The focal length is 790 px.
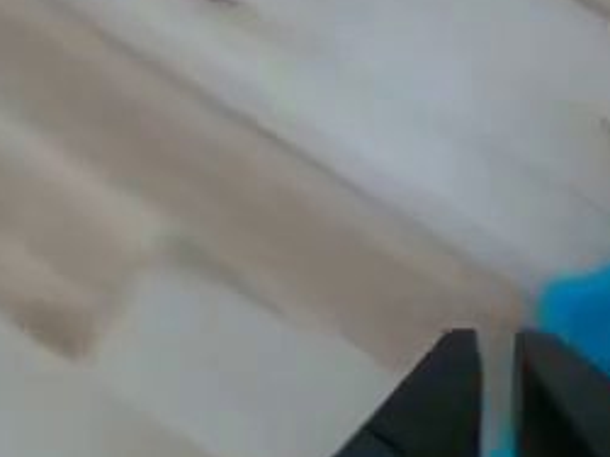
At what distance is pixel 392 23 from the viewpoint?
0.708 ft

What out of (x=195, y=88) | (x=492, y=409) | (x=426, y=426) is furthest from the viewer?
(x=195, y=88)

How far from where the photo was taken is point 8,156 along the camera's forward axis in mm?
225

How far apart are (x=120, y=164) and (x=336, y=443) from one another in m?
0.094

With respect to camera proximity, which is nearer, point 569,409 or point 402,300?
point 569,409

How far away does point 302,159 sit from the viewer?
0.703ft

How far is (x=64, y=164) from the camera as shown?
22.3cm

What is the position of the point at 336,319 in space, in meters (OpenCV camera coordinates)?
(0.009, 0.024, 0.208)

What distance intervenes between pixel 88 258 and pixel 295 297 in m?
0.056

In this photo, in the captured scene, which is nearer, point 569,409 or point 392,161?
point 569,409

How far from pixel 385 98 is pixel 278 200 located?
0.131ft

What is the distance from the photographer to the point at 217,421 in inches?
8.23

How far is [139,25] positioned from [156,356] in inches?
3.54

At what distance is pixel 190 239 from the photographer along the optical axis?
0.216 m

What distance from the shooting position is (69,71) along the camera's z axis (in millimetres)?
226

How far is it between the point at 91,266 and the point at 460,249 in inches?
3.86

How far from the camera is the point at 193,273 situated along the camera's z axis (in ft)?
0.704

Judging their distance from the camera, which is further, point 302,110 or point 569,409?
point 302,110

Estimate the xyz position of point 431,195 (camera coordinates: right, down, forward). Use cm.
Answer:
(3.4, -0.9, 20.9)

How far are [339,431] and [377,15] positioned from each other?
0.113 metres

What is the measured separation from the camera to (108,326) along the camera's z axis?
216 millimetres

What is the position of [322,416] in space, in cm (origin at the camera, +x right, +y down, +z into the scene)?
(0.5, 4.9, 20.6)

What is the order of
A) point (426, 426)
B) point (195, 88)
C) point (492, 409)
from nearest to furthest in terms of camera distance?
point (426, 426) < point (492, 409) < point (195, 88)
